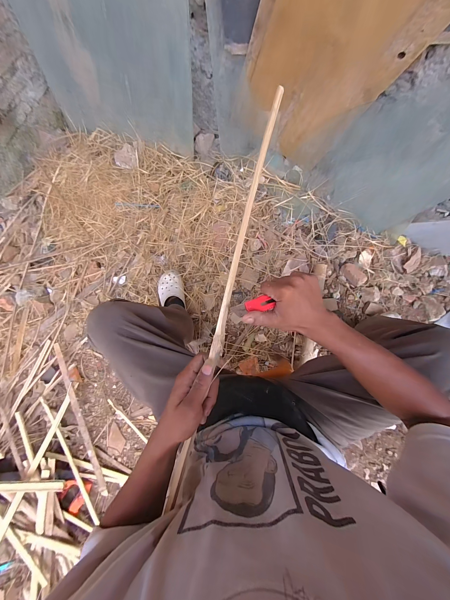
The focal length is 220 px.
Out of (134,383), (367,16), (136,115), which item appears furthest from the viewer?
(136,115)

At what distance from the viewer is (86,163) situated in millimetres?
1024

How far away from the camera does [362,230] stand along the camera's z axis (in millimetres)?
860

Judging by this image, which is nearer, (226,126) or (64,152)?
(226,126)

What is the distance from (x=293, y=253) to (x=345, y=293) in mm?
249

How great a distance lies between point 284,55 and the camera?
2.174 feet

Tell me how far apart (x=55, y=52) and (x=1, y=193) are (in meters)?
0.630

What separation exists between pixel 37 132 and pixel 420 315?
183.6cm

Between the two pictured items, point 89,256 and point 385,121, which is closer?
point 385,121

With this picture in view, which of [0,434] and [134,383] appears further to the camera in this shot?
[0,434]

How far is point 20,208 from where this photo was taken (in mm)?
1059

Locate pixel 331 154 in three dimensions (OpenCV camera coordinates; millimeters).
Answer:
(397, -544, 842)

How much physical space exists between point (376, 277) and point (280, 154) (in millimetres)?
613

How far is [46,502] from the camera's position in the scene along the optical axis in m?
0.750

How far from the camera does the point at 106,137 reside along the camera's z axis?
41.42 inches

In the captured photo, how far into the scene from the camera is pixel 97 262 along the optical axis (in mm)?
971

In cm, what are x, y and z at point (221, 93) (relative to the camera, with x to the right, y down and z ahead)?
(-1.2, -76.2, 82.7)

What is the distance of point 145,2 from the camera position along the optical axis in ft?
2.216

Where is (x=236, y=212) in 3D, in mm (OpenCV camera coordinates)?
(47, -359, 920)

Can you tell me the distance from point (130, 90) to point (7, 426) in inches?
53.46

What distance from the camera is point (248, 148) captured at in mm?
967

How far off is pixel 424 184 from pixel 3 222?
1719mm

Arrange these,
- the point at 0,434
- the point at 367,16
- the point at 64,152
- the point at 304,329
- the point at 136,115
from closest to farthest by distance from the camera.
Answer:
the point at 304,329 → the point at 367,16 → the point at 0,434 → the point at 136,115 → the point at 64,152
